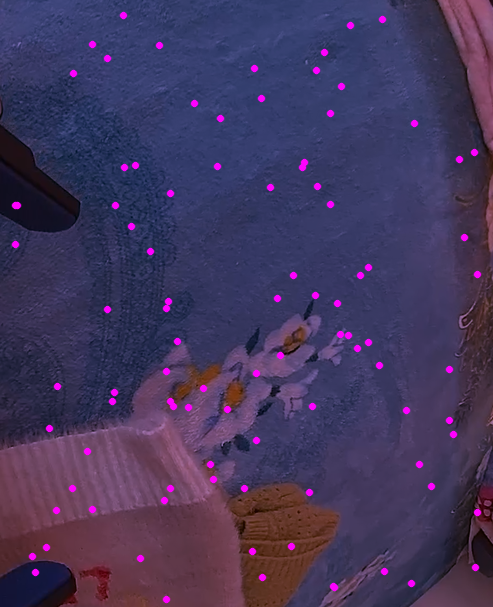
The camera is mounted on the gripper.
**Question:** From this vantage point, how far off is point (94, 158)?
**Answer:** about 19.4 cm

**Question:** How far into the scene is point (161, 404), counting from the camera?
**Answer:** about 26.2 cm

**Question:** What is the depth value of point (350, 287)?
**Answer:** about 32.5 cm

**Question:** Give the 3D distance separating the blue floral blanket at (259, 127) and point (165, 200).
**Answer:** about 7.9 cm

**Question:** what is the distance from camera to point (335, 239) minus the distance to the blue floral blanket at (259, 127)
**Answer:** about 6.1 cm

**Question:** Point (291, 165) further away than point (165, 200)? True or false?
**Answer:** true

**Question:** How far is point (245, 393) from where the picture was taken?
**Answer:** about 30.0 cm

